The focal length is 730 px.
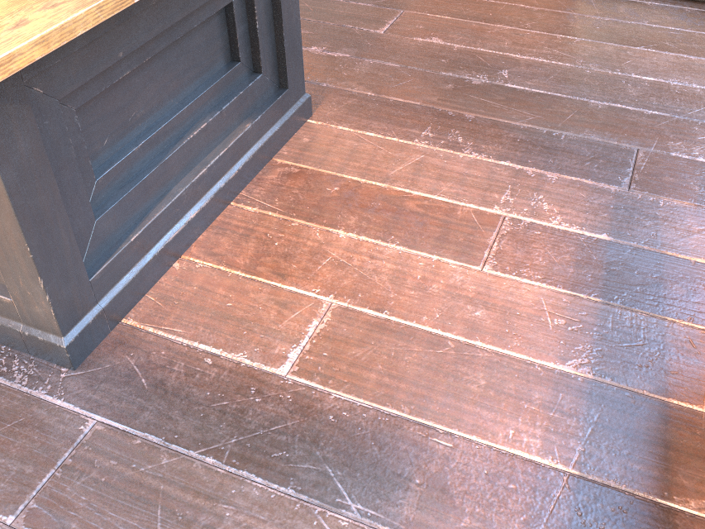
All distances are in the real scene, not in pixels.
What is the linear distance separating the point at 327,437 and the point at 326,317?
0.43 meters

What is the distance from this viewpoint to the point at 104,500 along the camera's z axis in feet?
6.12

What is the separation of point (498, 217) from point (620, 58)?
59.2 inches

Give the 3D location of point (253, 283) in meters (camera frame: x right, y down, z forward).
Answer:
(-0.32, 0.06, 2.42)

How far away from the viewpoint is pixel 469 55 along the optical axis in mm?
3616

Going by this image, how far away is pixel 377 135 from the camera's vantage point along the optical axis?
3.08 m

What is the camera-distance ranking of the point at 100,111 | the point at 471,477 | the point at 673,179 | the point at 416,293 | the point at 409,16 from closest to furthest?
1. the point at 471,477
2. the point at 100,111
3. the point at 416,293
4. the point at 673,179
5. the point at 409,16

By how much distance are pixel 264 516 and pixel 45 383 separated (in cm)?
78

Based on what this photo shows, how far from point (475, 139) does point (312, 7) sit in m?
1.62

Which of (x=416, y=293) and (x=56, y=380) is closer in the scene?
(x=56, y=380)

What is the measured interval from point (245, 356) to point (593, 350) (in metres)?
1.03

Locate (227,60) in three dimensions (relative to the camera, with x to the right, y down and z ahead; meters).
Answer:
(-0.47, -0.76, 2.71)

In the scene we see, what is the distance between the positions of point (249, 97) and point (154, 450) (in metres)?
1.39

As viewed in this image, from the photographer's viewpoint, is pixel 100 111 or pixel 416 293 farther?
pixel 416 293

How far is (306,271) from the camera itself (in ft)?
8.06

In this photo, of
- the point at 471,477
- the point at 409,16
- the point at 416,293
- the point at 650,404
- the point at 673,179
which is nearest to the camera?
the point at 471,477

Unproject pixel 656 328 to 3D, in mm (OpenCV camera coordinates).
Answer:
(932, 196, 2227)

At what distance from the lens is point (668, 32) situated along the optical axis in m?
3.78

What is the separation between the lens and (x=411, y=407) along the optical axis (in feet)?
6.69

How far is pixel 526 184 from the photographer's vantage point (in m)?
2.79

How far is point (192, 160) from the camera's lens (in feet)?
8.31

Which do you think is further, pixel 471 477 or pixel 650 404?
pixel 650 404

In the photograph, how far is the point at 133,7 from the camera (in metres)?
1.99
